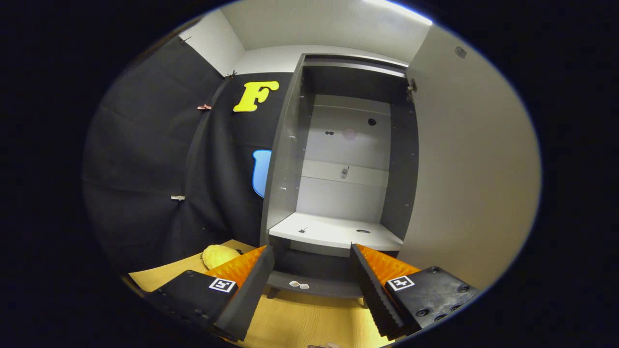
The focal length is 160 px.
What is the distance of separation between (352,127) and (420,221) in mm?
488

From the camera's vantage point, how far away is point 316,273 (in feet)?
1.369

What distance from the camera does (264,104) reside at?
31.71 inches

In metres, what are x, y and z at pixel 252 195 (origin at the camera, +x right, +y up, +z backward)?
(-0.305, -0.104, -0.771)

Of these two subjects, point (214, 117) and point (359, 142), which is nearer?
point (359, 142)

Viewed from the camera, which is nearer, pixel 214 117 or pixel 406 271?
pixel 406 271

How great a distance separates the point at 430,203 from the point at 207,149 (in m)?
1.067

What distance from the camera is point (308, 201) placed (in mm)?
605

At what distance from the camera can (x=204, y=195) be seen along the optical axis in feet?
2.488

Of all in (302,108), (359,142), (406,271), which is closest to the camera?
(406,271)

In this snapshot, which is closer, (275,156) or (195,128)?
(275,156)

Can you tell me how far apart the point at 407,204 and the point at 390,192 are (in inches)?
6.30

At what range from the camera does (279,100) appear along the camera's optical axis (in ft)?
2.641

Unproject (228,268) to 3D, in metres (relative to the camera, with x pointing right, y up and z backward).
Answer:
(-0.064, -0.079, -0.088)

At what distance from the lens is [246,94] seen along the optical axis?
817mm

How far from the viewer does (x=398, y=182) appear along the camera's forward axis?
455 millimetres

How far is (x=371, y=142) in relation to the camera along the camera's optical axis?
0.590m

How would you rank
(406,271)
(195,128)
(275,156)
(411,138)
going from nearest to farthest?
1. (406,271)
2. (275,156)
3. (411,138)
4. (195,128)

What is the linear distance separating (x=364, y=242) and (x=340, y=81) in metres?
0.603

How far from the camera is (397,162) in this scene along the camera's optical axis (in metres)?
0.486

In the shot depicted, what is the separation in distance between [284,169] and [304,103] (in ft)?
0.920

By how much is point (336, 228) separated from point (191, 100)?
1.128 m

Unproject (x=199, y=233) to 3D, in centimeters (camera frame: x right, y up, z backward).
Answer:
(-72.5, -41.5, -75.9)
